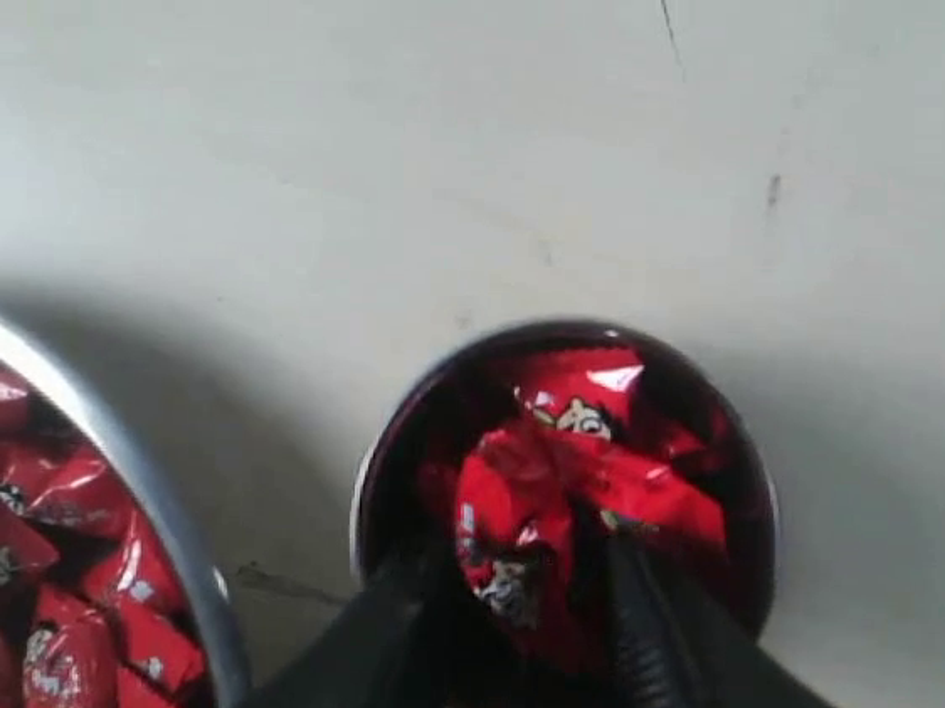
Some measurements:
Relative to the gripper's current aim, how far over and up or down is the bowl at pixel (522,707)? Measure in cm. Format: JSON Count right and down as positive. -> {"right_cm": -0.2, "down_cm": 2.3}
